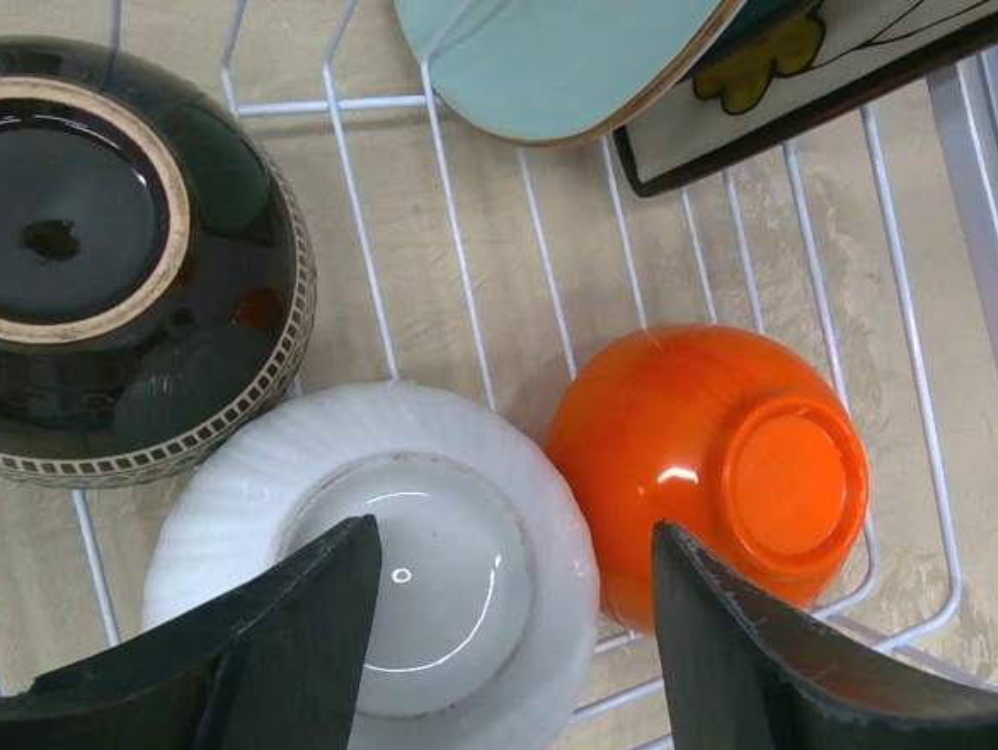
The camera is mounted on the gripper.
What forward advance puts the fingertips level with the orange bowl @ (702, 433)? About 53 mm.
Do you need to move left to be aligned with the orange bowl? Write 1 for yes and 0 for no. 0
